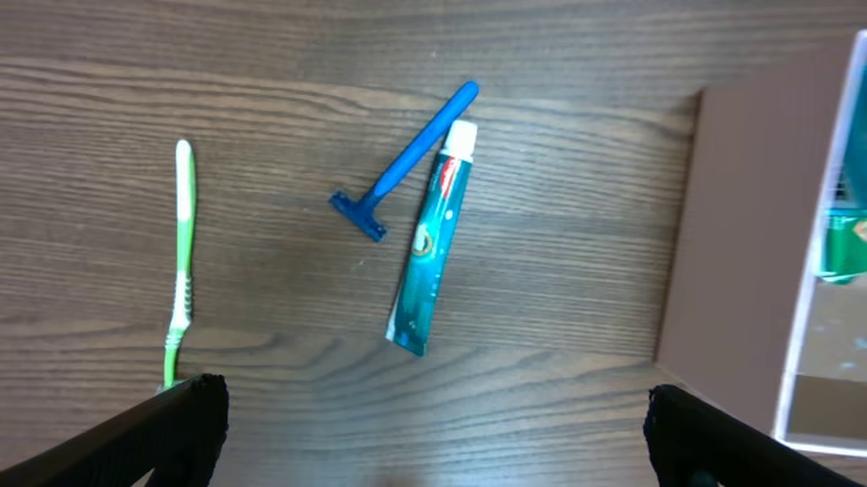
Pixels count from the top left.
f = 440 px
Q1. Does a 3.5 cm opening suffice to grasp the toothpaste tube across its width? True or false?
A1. True

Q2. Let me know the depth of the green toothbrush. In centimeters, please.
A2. 27

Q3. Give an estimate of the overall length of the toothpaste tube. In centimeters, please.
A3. 14

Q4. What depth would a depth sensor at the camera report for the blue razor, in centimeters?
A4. 27

